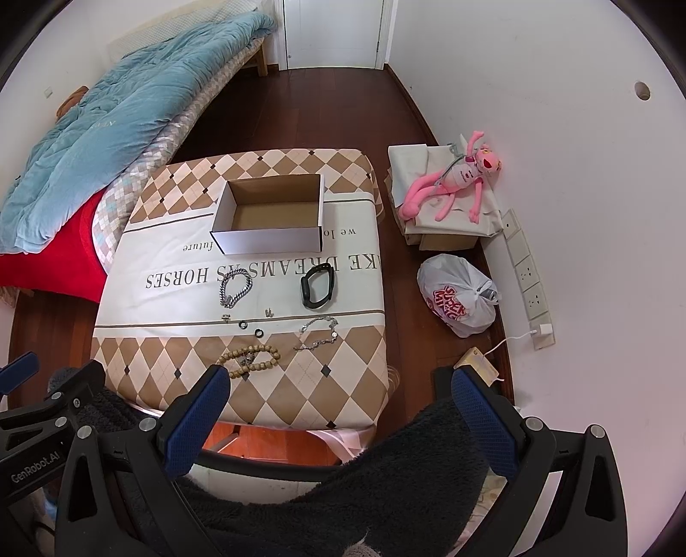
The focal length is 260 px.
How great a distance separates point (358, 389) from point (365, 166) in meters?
0.46

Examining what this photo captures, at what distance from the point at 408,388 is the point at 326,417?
51.5 cm

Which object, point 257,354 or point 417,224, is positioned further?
point 417,224

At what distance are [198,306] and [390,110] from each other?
1.69 metres

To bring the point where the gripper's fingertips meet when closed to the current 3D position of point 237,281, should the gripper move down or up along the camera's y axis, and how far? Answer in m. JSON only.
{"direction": "up", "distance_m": 0.053}

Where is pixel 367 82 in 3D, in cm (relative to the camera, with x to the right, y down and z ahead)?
(21.5, -165.5, 160.8)

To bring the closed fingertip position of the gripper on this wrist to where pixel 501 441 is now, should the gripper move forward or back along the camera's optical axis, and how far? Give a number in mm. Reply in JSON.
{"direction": "back", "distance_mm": 66}

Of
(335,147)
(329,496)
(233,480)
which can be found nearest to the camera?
(329,496)

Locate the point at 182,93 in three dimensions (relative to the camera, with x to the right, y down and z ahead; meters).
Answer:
(-0.535, -0.671, 0.583)

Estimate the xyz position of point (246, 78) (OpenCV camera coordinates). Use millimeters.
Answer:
(-825, -1869, 1639)

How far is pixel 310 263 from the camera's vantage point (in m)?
0.44

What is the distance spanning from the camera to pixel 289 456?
26.67 inches

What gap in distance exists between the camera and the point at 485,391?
84 mm

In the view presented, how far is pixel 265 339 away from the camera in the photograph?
0.38m

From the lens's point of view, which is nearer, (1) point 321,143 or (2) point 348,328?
(2) point 348,328

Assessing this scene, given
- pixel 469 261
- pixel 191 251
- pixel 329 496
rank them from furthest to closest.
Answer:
pixel 469 261, pixel 191 251, pixel 329 496

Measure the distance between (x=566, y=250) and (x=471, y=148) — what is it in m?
0.48

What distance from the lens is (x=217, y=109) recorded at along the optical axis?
1.40m

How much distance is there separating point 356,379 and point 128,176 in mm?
765

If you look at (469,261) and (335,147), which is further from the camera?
(335,147)

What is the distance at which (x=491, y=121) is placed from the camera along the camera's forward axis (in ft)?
2.23

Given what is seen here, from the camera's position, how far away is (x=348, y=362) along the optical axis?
376 millimetres

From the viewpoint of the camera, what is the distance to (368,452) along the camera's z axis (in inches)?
13.10

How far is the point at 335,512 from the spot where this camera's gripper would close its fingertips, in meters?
0.26

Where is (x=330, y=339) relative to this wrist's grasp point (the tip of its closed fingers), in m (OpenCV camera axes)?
(-0.016, 0.034, 0.259)

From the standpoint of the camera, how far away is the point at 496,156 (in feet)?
2.31

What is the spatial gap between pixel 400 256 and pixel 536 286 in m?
0.51
